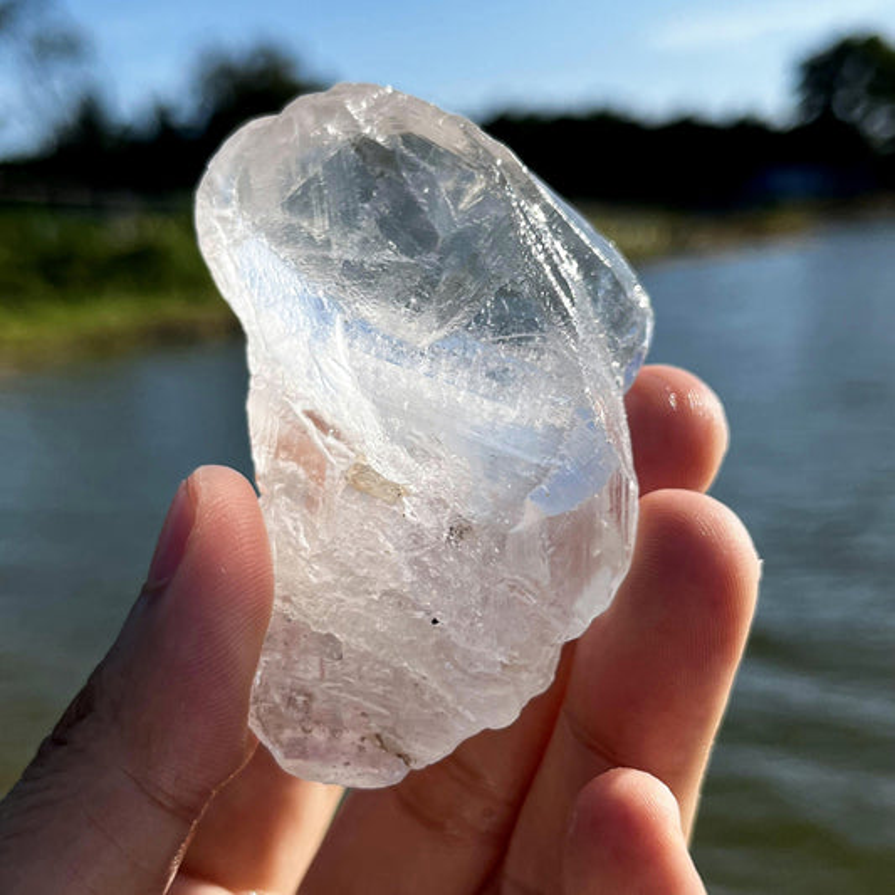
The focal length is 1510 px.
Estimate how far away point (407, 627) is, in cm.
14.8
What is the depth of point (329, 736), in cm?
14.9
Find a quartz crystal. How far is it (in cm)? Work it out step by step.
Location: (418, 422)
Edge pixels: (398, 94), (439, 754)
Span in pixels = sqrt((439 - 398)^2 + (754 - 94)^2) = 661 px
Actual span: about 6.6 cm
Depth = focal length * actual span / span in pixels = 1510 * 6.6 / 661 = 15.1 cm
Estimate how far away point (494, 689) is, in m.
0.149
